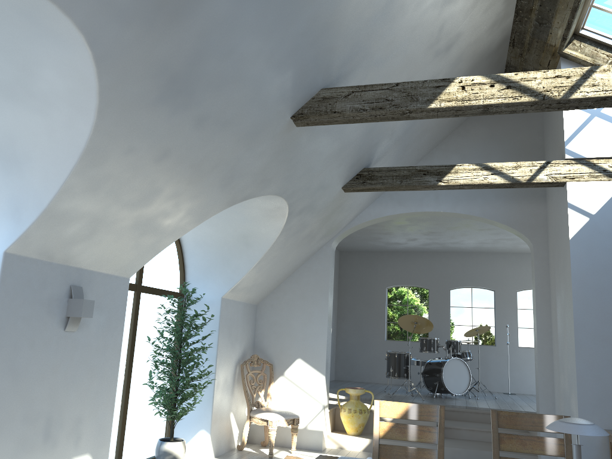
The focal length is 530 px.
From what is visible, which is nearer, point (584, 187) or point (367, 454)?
point (584, 187)

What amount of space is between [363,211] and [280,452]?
327 cm

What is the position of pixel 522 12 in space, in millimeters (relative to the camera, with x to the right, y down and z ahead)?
(2200, -2206, 5382)

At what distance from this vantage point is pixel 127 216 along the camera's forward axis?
3804 millimetres

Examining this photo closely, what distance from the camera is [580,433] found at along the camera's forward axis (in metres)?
2.22

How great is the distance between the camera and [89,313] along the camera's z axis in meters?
3.83

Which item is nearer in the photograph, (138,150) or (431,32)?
(138,150)

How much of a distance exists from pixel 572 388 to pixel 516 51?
3.71 meters

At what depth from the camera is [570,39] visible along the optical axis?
18.4ft

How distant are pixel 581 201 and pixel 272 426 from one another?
419 cm

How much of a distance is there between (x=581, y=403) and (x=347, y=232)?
3504mm

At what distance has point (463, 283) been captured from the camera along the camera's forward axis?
38.2 ft

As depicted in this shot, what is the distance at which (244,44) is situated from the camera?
127 inches

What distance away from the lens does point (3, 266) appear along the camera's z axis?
10.7 ft

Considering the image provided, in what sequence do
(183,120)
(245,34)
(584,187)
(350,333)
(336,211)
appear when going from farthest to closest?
(350,333)
(336,211)
(584,187)
(183,120)
(245,34)

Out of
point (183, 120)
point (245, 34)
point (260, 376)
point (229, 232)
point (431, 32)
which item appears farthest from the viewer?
point (260, 376)

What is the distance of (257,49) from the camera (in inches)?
132

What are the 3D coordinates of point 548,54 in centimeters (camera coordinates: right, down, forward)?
(264, -191, 578)

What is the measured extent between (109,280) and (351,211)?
3.50m

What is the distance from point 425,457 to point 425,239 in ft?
24.6

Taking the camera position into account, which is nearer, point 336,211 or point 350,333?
point 336,211

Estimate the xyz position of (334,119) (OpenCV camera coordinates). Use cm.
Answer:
(23, -87, 421)

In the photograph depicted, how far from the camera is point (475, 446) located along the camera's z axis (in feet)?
22.2
